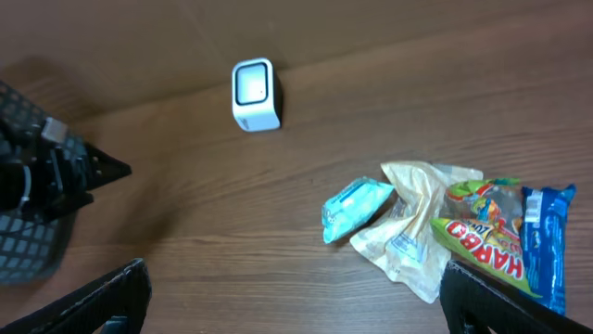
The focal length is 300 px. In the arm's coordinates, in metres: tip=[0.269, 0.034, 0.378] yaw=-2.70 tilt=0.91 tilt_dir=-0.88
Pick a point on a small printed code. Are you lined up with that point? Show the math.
Small printed code: pixel (534, 199)
Where the gripper would land, going straight down: (377, 301)
Gap right in the picture ≈ 0.217 m
Gap up in the picture ≈ 0.121 m
Picture right, in the arm's axes = (cos(yaw), sin(yaw)) = (cos(-2.70), sin(-2.70)) = (-0.904, -0.427)
Picture up, in the arm's axes = (-sin(yaw), cos(yaw)) = (0.427, -0.904)
Move = gap right * picture right + gap up * picture up = 0.217 * (-0.904, -0.427) + 0.121 * (0.427, -0.904) = (-0.145, -0.202) m
New position = tip + move = (0.269, 0.034) + (-0.145, -0.202) = (0.124, -0.168) m
Distance to move = sqrt((-0.145)^2 + (-0.202)^2) = 0.249 m
Lined up (within 0.02 m)? 0.249 >= 0.02, so no
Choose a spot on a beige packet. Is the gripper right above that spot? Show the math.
Beige packet: pixel (398, 245)
Where the gripper would land, going straight down: (377, 301)
Gap right in the picture ≈ 0.039 m
Gap up in the picture ≈ 0.070 m
Picture right, in the arm's axes = (cos(yaw), sin(yaw)) = (cos(-2.70), sin(-2.70)) = (-0.904, -0.427)
Picture up, in the arm's axes = (-sin(yaw), cos(yaw)) = (0.427, -0.904)
Move = gap right * picture right + gap up * picture up = 0.039 * (-0.904, -0.427) + 0.070 * (0.427, -0.904) = (-0.005, -0.080) m
New position = tip + move = (0.269, 0.034) + (-0.005, -0.080) = (0.264, -0.046) m
Distance to move = sqrt((-0.005)^2 + (-0.080)^2) = 0.080 m
Lined up (within 0.02 m)? 0.080 >= 0.02, so no
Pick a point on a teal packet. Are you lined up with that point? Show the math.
Teal packet: pixel (348, 209)
Where the gripper would land, going straight down: (377, 301)
Gap right in the picture ≈ -0.026 m
Gap up in the picture ≈ 0.127 m
Picture right, in the arm's axes = (cos(yaw), sin(yaw)) = (cos(-2.70), sin(-2.70)) = (-0.904, -0.427)
Picture up, in the arm's axes = (-sin(yaw), cos(yaw)) = (0.427, -0.904)
Move = gap right * picture right + gap up * picture up = -0.026 * (-0.904, -0.427) + 0.127 * (0.427, -0.904) = (0.078, -0.104) m
New position = tip + move = (0.269, 0.034) + (0.078, -0.104) = (0.347, -0.070) m
Distance to move = sqrt(0.078^2 + (-0.104)^2) = 0.130 m
Lined up (within 0.02 m)? 0.130 >= 0.02, so no
